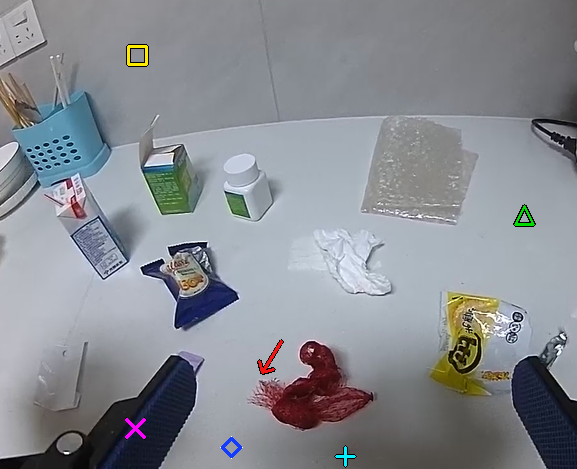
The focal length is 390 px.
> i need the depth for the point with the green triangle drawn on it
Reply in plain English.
It's roughly 38.2 cm from the lens.
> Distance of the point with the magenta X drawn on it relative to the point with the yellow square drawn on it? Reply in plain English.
About 59.5 cm, straight-line.
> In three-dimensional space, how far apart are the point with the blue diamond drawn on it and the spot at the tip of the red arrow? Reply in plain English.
Around 7.0 cm, point to point.
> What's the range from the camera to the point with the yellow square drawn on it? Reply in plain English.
53.5 cm.
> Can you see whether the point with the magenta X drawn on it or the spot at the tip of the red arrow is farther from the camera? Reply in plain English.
The spot at the tip of the red arrow lies farther out.
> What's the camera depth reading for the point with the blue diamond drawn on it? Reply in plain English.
The camera is 27.3 cm from the point with the blue diamond drawn on it.
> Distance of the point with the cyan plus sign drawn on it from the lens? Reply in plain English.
That's 25.3 cm.
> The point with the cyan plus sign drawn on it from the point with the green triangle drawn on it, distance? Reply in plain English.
Looks like 32.0 cm.
